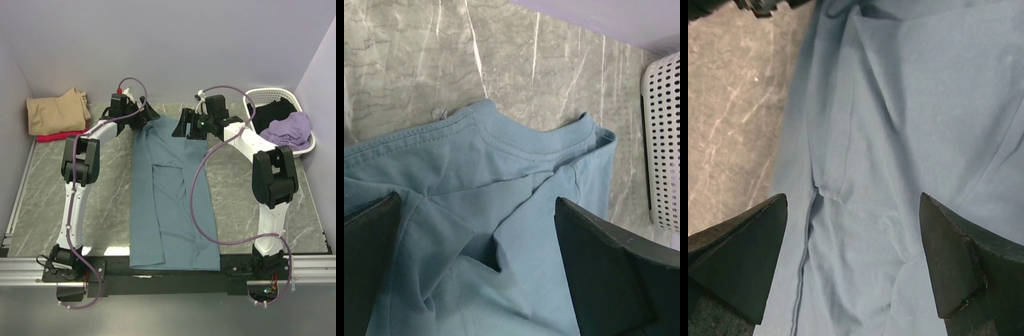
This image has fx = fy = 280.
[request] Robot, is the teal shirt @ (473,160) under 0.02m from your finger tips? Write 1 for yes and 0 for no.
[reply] 0
